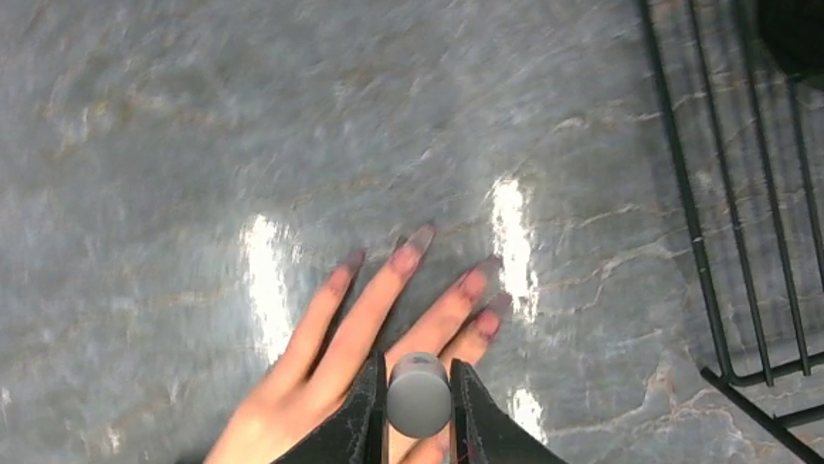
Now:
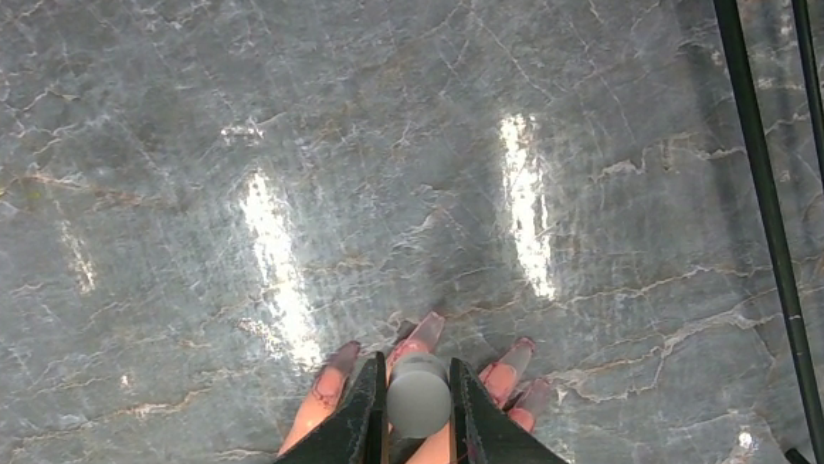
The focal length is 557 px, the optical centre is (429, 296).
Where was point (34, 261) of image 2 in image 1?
[118, 166]
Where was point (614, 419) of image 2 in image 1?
[563, 332]
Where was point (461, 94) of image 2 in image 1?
[457, 59]
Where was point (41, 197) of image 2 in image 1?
[134, 114]
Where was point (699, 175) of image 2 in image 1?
[630, 133]
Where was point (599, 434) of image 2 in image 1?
[551, 345]
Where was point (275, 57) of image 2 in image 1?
[324, 24]
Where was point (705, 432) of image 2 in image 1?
[636, 348]
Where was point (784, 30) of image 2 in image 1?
[687, 31]
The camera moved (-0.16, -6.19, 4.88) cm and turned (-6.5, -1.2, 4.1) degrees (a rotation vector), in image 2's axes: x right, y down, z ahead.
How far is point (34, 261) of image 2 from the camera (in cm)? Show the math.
In image 1: (118, 166)
Lens distortion: small
Without the rotation = (118, 166) rotated by (6.5, 1.2, -4.1) degrees = (113, 122)
Disparity in y = 122 - 261 = -139 px
Pixels from centre = 122 - 296 = -174 px
Depth = (focal length * move down - pixels from centre * move ahead) / disparity = (557 * (-6.19) - (-174) * 4.88) / (-139) = (-3447.83 - (-849.12)) / (-139) = -2598.71 / (-139) = 18.7 cm
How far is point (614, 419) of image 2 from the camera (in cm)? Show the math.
In image 1: (563, 332)
Lens distortion: small
Without the rotation = (563, 332) rotated by (6.5, 1.2, -4.1) degrees = (575, 259)
Disparity in y = 259 - 419 = -160 px
Pixels from centre = 259 - 296 = -37 px
Depth = (focal length * move down - pixels from centre * move ahead) / disparity = (557 * (-6.19) - (-37) * 4.88) / (-160) = (-3447.83 - (-180.56)) / (-160) = -3267.27 / (-160) = 20.4 cm
